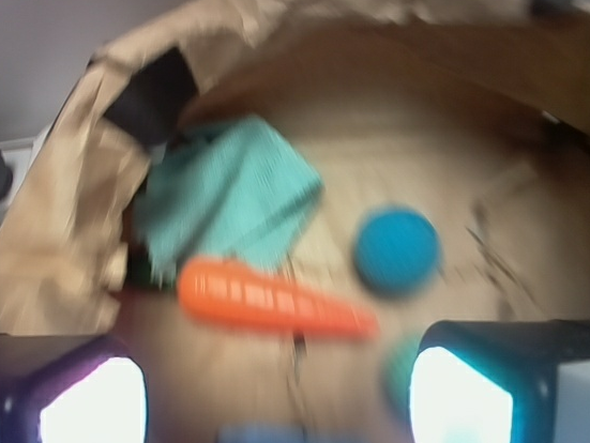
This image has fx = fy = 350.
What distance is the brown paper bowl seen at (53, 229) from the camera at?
4.2 inches
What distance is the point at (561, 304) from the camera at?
7.4 inches
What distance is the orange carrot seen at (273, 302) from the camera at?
6.6 inches
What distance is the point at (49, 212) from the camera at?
4.2 inches
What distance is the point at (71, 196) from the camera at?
4.2 inches
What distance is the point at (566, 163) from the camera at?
7.8 inches
